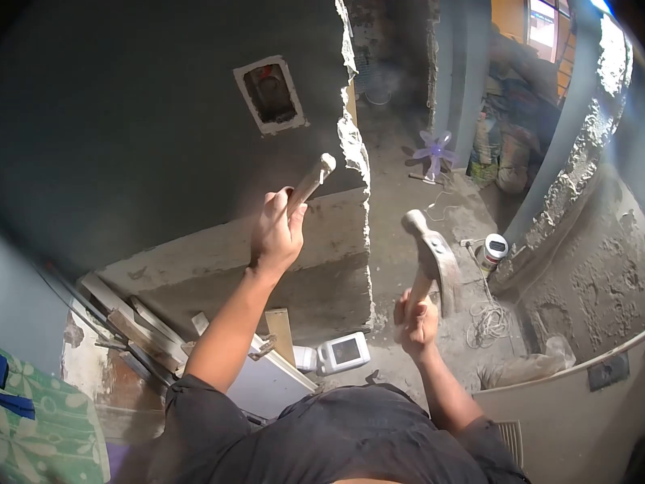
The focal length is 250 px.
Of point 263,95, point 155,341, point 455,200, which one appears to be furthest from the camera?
point 455,200

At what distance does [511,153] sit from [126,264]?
2.69 m

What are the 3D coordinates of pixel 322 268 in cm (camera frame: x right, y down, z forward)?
(-0.1, 7.3, 69.1)

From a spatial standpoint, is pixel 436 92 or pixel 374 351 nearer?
pixel 374 351

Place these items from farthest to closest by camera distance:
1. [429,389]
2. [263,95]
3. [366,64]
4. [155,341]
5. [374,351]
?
[366,64] > [374,351] > [155,341] > [429,389] > [263,95]

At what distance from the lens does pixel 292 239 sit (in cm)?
38.1

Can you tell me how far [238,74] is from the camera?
0.25 m

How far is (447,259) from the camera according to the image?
24.5cm

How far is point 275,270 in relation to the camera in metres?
0.38

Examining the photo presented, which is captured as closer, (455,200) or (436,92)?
(436,92)

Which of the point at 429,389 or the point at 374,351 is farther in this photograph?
the point at 374,351

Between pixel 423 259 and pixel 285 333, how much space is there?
2.632 feet

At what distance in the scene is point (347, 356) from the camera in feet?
4.32

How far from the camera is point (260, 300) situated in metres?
0.38

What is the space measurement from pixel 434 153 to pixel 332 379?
191.7 cm

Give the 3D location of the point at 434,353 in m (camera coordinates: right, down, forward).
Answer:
(0.194, 0.190, 0.364)

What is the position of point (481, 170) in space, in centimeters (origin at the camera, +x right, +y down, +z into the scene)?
(153.4, -71.3, 196.7)

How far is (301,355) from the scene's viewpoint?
132.0 cm

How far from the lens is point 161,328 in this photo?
2.650 ft

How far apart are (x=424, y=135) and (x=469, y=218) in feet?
2.58

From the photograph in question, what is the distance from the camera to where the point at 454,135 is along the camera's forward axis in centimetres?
174.7

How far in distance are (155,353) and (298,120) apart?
1.04 meters

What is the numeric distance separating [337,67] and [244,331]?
0.41 m
